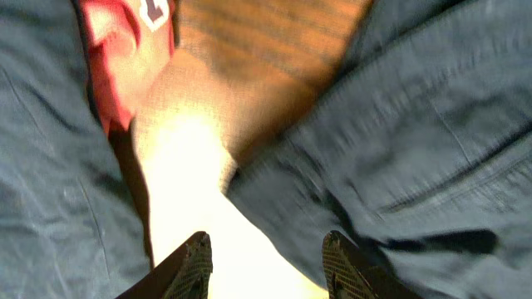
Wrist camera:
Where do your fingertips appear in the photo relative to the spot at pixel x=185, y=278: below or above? above
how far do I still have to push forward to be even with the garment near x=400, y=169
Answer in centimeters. 9.5
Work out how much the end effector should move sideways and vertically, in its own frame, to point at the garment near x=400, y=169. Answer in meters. 0.095 right; 0.025 down
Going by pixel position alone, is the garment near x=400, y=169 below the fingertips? no
